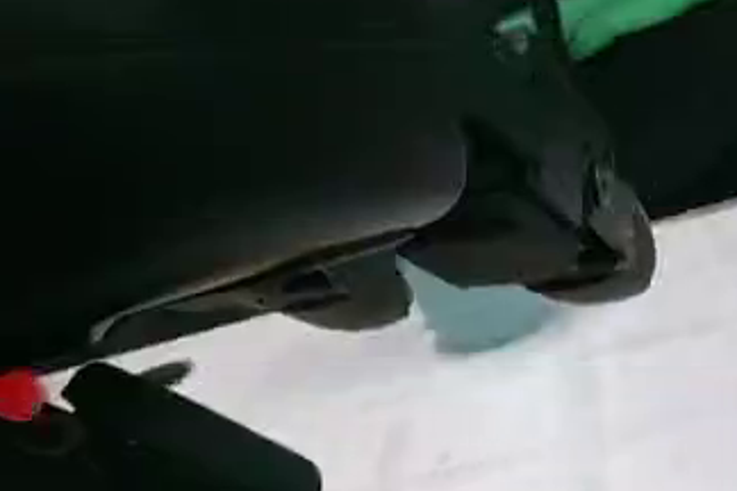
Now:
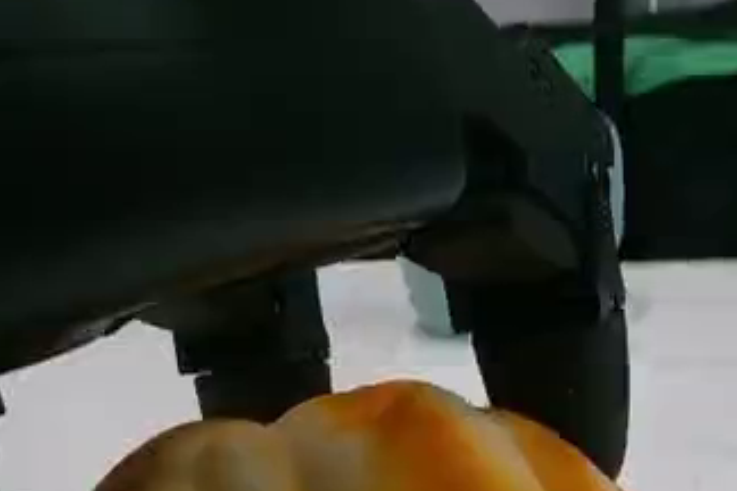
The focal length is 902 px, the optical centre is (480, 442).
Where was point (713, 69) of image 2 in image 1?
[644, 15]
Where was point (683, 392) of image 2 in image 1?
[658, 364]
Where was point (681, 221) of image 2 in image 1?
[644, 165]
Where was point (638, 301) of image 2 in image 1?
hidden
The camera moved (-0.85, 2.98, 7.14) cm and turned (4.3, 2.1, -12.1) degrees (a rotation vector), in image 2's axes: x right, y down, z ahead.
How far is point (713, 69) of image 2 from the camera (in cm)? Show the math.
In image 1: (644, 15)
Lens distortion: small
Corrected for the turn = (644, 15) rotated by (-4.3, -2.1, 12.1) degrees = (681, 136)
Disparity in y = 136 − 69 = 67 px
Pixels from centre = 136 − 442 = -306 px
Depth = (focal length × move down − pixels from centre × move ahead) ÷ disparity = (902 × 2.98 − (-306) × 7.14) ÷ 67 = (2687.96 − (-2184.84)) ÷ 67 = 4872.8 ÷ 67 = 72.7 cm
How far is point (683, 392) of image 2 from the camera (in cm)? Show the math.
In image 1: (658, 364)
Lens distortion: small
Corrected for the turn = (658, 364) rotated by (-4.3, -2.1, 12.1) degrees = (629, 467)
Disparity in y = 467 − 392 = 75 px
Pixels from centre = 467 − 442 = 25 px
Depth = (focal length × move down − pixels from centre × move ahead) ÷ disparity = (902 × 2.98 − 25 × 7.14) ÷ 75 = (2687.96 − 178.5) ÷ 75 = 2509.46 ÷ 75 = 33.5 cm
